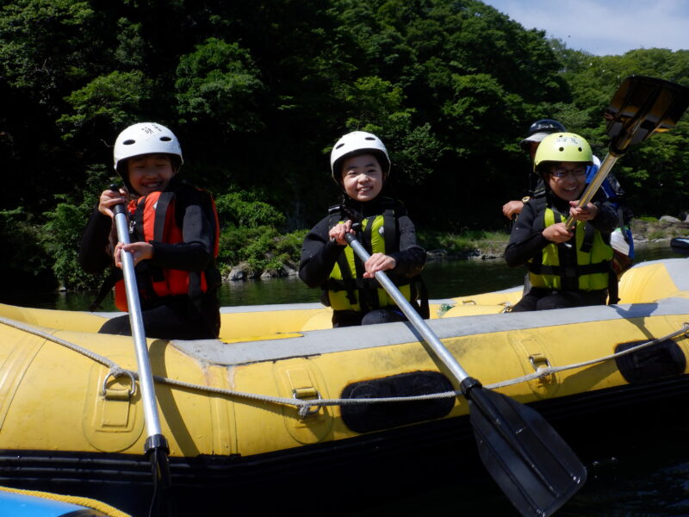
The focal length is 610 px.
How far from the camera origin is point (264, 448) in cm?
219

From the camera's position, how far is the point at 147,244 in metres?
2.48

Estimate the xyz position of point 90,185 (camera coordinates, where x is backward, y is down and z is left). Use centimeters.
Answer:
(-1727, -205, 715)

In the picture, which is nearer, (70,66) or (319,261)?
(319,261)

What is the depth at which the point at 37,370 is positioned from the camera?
6.92ft

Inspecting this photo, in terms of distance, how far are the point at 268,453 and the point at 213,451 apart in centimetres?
20

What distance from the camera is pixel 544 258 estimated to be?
3.55 meters

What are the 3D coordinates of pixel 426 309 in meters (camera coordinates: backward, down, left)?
(-3.25, 0.27, -0.44)

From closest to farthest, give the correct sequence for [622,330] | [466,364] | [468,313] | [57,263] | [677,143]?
[466,364]
[622,330]
[468,313]
[57,263]
[677,143]

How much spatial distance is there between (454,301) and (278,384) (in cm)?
305

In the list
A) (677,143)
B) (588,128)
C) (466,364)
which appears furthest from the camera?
(677,143)

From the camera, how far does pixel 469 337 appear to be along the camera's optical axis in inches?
109

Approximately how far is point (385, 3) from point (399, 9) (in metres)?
0.79

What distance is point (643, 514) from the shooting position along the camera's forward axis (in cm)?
248

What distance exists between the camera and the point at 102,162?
1909cm

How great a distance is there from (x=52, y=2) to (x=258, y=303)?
43.1 ft

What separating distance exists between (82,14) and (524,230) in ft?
58.2

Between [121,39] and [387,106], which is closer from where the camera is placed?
[121,39]

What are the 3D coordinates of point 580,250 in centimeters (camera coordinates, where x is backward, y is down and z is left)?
(-347, -5, -134)

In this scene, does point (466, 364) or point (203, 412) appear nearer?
point (203, 412)

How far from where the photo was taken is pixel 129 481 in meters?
2.05

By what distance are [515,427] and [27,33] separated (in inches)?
758

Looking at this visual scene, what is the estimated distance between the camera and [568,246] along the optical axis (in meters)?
3.48
